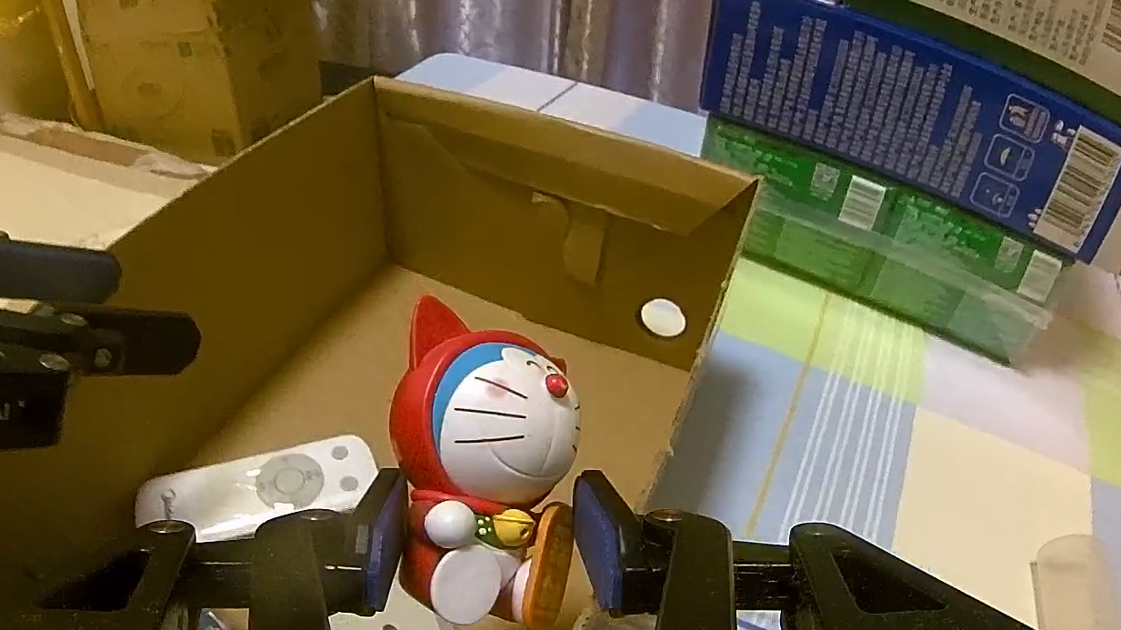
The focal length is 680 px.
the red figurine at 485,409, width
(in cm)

3.5cm.

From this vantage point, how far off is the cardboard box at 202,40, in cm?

97.6cm.

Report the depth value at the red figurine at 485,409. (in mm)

128mm.

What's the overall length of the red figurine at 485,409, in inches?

2.3in.

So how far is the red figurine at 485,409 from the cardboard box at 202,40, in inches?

42.5in.

